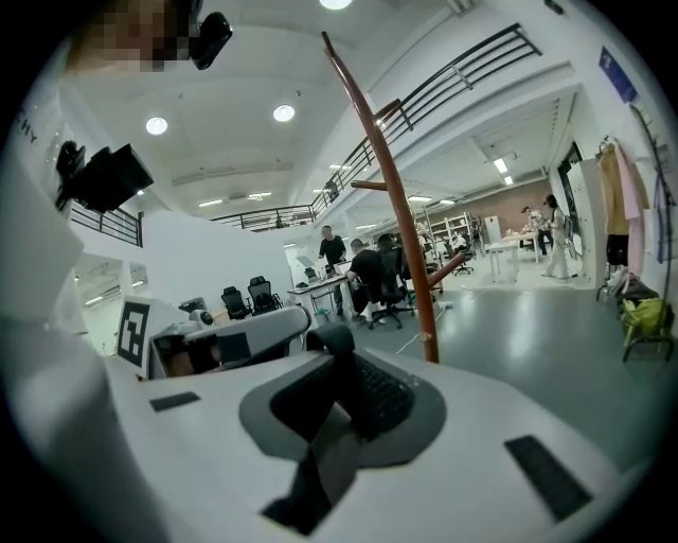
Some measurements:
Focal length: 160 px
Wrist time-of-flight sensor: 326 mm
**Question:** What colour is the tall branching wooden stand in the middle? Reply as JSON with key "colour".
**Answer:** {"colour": "reddish-brown"}

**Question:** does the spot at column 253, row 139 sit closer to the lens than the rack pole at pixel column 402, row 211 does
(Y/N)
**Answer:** N

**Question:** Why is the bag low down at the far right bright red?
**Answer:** It isn't red, it's yellow-green.

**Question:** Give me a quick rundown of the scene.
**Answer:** It's a wide fisheye view of a large indoor workspace with a high ceiling and a railed upper level. A few people are around desks and office chairs, and clothes hang off to the right. Pale equipment with a black-and-white square marker is in the foreground.

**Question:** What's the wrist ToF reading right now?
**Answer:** 326 mm

